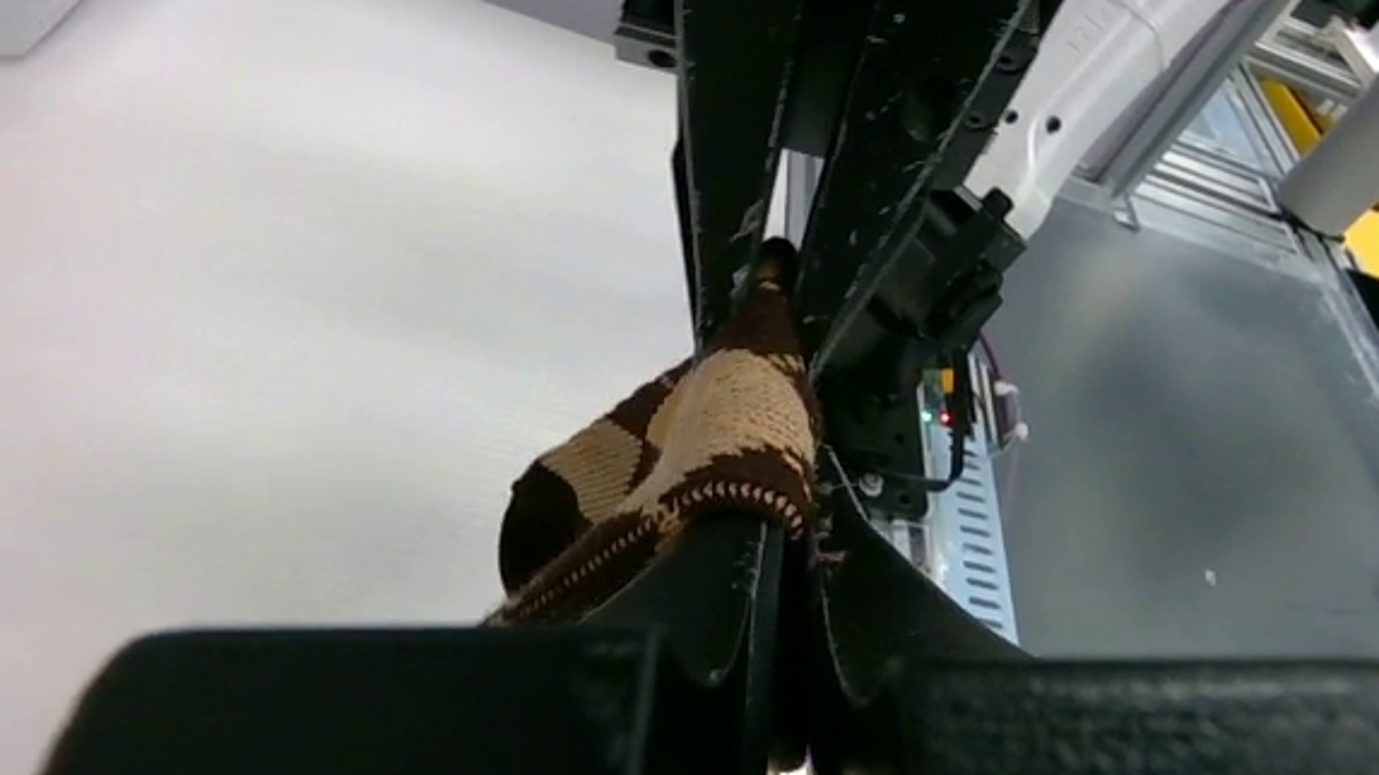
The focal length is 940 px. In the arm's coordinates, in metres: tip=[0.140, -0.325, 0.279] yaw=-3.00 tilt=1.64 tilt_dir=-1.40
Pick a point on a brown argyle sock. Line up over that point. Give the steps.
Brown argyle sock: pixel (718, 434)
Spot straight below the gripper: (788, 471)
Error right in the picture ≈ -0.017 m
Error up in the picture ≈ -0.016 m (as if seen from straight overhead; perspective puts the point's pixel above the landing spot)
Picture right, in the arm's axes = (cos(yaw), sin(yaw)) = (cos(-3.00), sin(-3.00)) = (-0.990, -0.141)
Picture up, in the arm's axes = (-sin(yaw), cos(yaw)) = (0.141, -0.990)
Move = error right × picture right + error up × picture up = -0.017 × (-0.990, -0.141) + (-0.016) × (0.141, -0.990) = (0.015, 0.018) m
Goal = tip + move = (0.140, -0.325) + (0.015, 0.018) = (0.155, -0.307) m
Distance to move = √(0.015² + 0.018²) = 0.023 m
Lined up already (within 0.02 m)? 0.023 ≥ 0.02, so no
